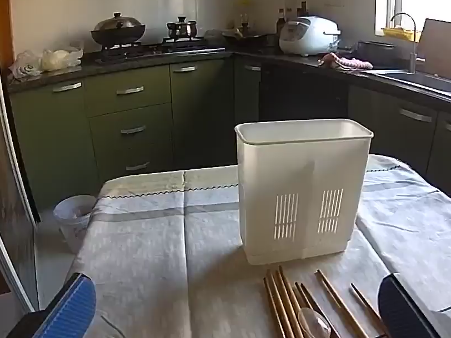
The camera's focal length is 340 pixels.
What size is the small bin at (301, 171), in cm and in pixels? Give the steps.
Physical size ≈ 16.6 cm
Edge pixels: (303, 120), (309, 256)
Apparent size = √((309 - 303)² + (256 - 120)²) = 136 px
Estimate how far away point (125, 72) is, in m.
1.674
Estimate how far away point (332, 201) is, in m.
0.379
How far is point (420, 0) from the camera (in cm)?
145.5
